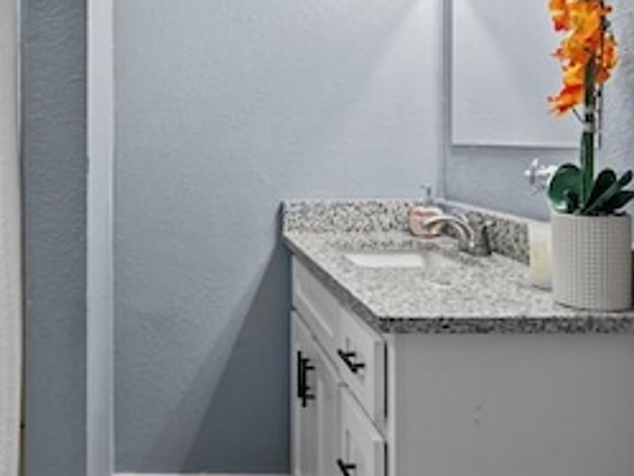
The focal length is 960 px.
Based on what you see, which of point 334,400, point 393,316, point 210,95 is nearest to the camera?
point 393,316

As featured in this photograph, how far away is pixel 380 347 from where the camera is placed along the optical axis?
1.89 metres

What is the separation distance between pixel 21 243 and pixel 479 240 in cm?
138

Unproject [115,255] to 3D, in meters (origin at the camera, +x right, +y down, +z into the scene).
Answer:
(-0.64, 0.06, 3.03)

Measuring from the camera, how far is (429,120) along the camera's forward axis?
3160 millimetres

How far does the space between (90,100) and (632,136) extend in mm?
1088

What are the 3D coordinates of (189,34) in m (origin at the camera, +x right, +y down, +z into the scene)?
(-0.40, -0.65, 2.98)

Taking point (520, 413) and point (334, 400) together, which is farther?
point (334, 400)

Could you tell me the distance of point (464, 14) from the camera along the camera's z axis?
290 centimetres

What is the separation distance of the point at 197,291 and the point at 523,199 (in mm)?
1064

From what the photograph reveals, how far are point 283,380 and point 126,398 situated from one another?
511mm

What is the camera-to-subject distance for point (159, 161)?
9.89 feet

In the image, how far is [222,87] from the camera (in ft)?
9.93

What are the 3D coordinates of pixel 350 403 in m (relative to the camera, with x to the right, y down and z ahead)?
(0.06, 0.35, 2.17)

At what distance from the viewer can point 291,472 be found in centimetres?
318

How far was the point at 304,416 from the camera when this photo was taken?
2837 mm

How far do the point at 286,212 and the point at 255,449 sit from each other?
2.54ft

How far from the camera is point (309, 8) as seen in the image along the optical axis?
9.99ft

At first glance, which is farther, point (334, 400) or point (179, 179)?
point (179, 179)

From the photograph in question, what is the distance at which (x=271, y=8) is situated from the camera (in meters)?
3.02

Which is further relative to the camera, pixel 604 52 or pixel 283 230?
pixel 283 230

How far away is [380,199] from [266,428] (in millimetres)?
825

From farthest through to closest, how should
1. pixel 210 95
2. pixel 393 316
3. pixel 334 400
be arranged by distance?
pixel 210 95, pixel 334 400, pixel 393 316
